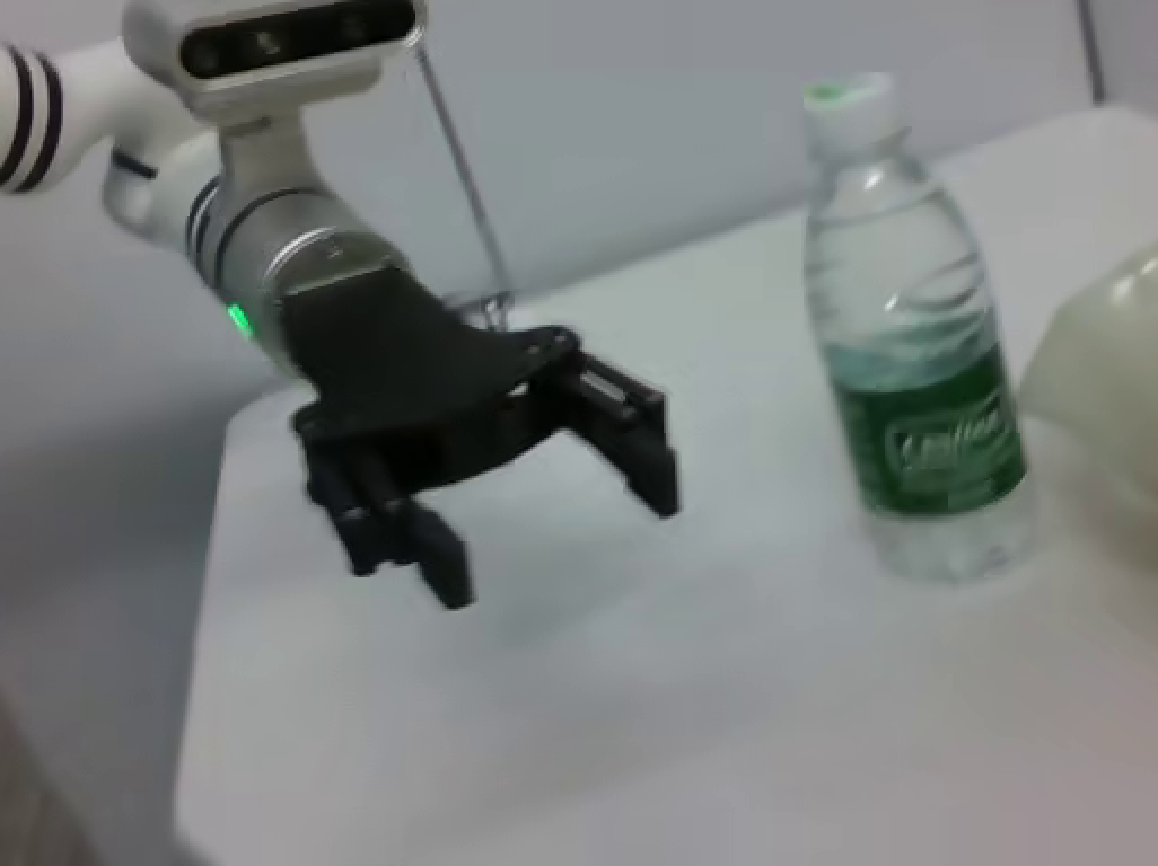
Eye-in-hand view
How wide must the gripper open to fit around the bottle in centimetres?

5.8

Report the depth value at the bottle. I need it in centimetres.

44.6

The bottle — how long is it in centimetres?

17.8

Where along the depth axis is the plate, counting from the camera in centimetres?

49.9

